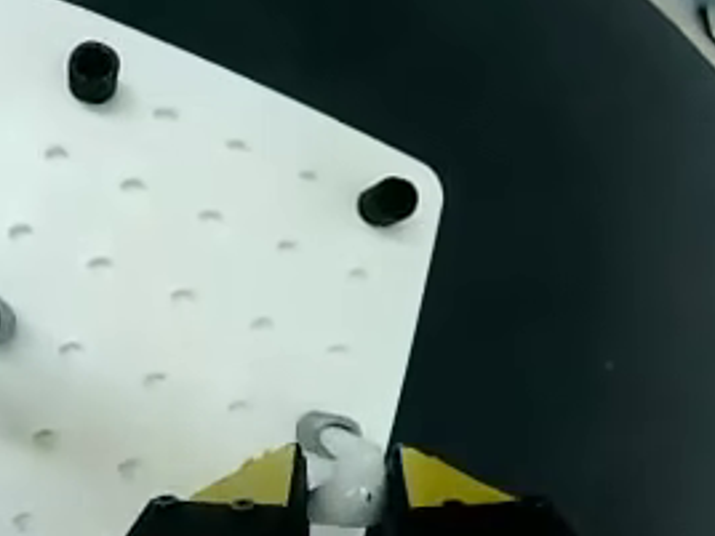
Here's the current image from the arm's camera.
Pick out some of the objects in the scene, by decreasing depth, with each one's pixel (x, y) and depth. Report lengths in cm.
black cylindrical knob: [390, 201]; 14.2 cm
black cylindrical knob: [94, 68]; 11.6 cm

